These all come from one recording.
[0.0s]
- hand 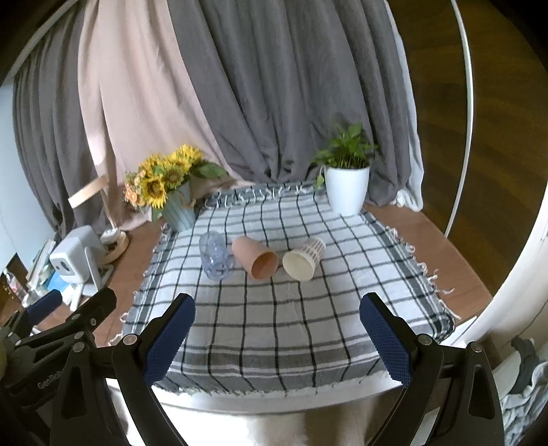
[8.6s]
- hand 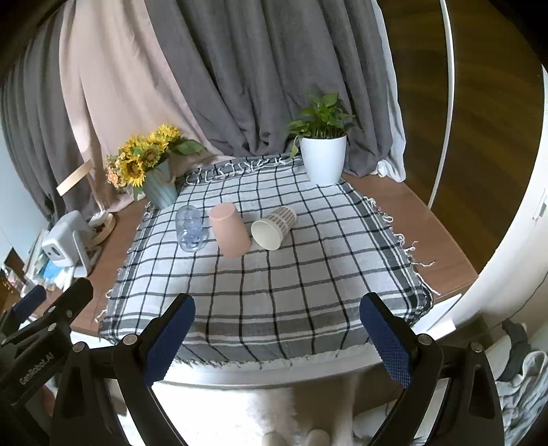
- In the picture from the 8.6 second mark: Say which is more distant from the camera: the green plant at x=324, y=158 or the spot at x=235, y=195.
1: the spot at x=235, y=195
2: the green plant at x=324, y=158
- 1
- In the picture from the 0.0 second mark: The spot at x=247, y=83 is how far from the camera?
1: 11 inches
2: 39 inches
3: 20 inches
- 3
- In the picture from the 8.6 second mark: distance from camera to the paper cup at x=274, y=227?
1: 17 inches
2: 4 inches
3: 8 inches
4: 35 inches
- 1
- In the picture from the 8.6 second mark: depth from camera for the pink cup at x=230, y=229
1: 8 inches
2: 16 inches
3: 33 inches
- 2
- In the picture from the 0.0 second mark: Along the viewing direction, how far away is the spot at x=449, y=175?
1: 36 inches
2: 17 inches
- 2
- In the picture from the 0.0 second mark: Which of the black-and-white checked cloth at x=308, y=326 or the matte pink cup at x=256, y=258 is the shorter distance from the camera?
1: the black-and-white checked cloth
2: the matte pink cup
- 1
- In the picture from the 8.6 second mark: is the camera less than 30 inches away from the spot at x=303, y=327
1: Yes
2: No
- 1
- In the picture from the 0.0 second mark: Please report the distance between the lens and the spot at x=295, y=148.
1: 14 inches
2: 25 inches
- 2
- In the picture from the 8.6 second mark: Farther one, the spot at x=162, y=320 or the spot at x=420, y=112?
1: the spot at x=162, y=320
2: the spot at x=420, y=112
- 2
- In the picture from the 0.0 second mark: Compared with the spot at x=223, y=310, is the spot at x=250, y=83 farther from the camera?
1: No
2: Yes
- 2
